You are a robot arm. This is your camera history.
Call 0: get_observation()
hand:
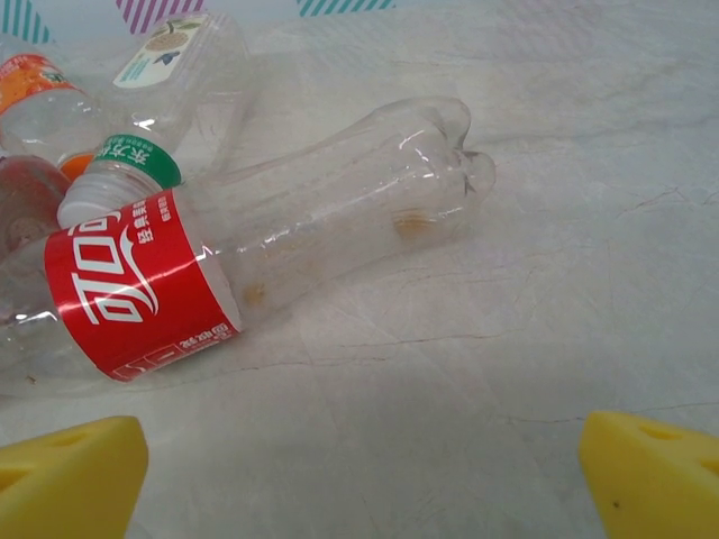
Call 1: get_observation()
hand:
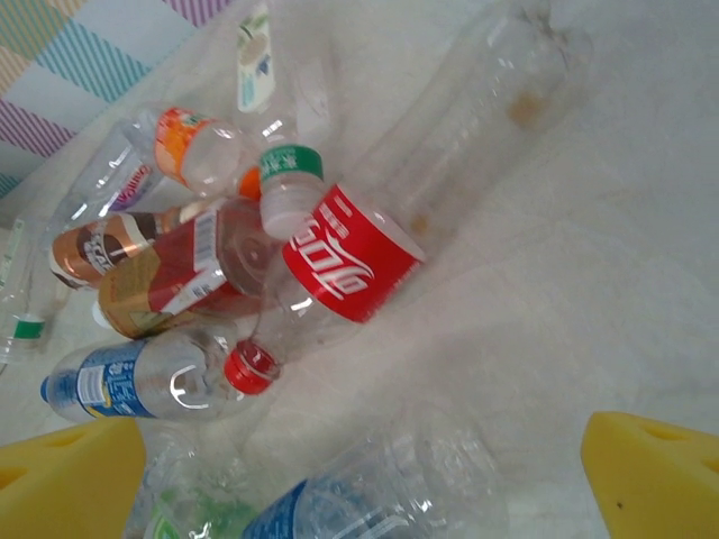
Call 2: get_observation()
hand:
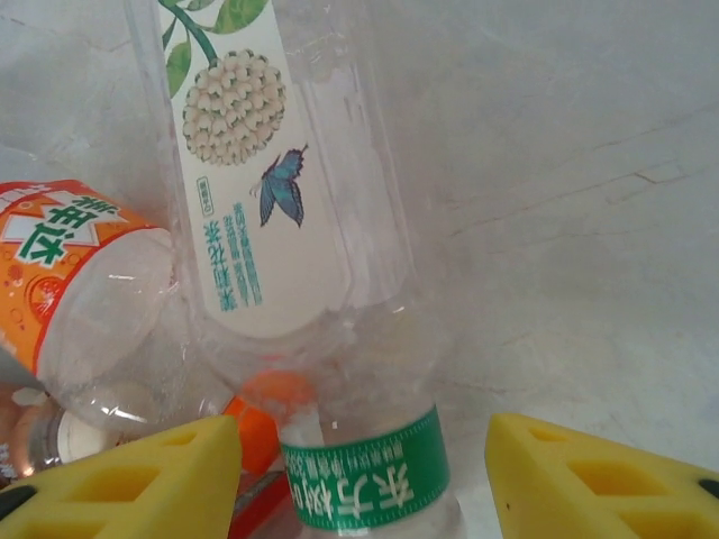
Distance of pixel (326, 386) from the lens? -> 0.094m
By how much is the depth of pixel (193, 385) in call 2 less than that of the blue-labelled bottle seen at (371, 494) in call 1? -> 0.076m
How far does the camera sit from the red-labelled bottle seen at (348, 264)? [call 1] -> 0.205m
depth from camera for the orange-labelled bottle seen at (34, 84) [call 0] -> 0.250m
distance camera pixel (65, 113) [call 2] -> 0.187m
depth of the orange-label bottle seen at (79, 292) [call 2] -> 0.120m
